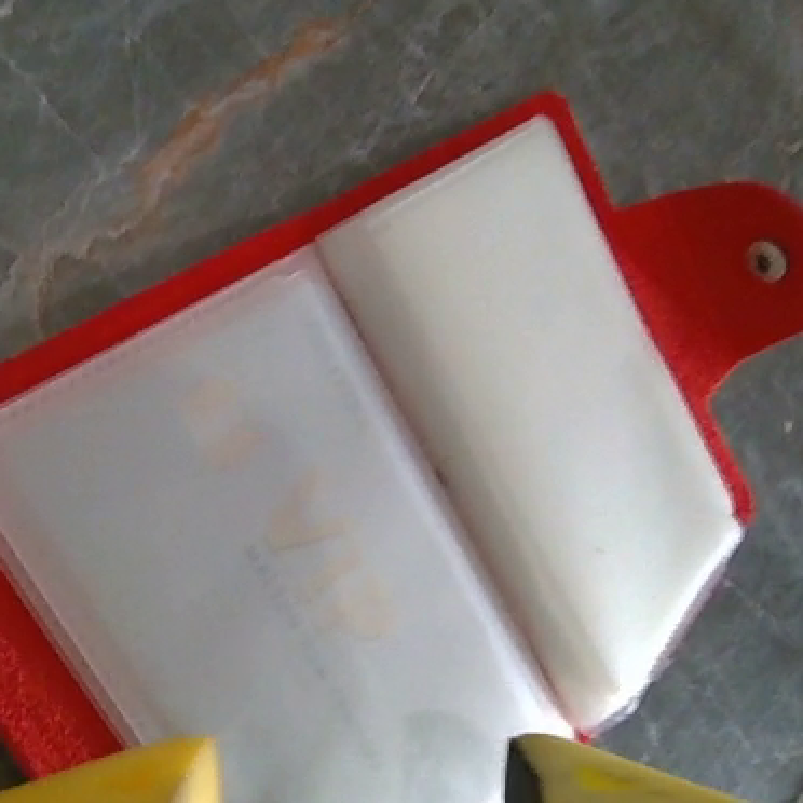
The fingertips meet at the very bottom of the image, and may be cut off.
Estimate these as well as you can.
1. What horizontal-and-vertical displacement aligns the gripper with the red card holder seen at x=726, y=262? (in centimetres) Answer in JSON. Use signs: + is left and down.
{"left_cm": -7.7, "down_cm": -3.4}
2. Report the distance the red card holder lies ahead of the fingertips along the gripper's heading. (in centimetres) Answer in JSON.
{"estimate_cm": 11.1}
